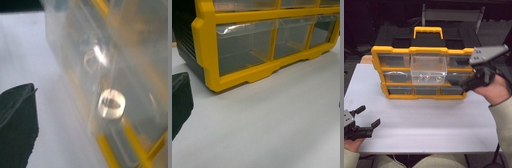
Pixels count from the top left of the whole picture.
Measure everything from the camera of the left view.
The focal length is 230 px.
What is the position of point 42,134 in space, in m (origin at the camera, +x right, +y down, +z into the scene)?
(-0.067, 0.083, 0.398)

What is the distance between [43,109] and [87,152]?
0.11m

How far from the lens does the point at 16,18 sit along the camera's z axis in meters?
0.59

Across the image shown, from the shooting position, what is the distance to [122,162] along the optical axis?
335 mm

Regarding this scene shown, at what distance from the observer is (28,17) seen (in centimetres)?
59.6

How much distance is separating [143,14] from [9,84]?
0.33 m

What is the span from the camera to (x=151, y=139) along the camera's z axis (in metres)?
0.24

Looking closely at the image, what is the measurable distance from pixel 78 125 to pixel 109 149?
3.01 inches

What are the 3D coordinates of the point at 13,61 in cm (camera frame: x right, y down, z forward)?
(-14.3, -4.5, 49.5)

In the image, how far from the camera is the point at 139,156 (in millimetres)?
263

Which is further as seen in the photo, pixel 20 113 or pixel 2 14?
pixel 2 14

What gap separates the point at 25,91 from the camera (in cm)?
8.9

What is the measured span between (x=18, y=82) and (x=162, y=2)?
1.143 ft

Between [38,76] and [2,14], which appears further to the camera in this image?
[2,14]

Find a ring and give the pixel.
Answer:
(111, 104)

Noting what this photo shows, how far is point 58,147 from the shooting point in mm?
385

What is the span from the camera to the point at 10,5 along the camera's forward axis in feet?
2.21

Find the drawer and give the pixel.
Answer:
[132,48]
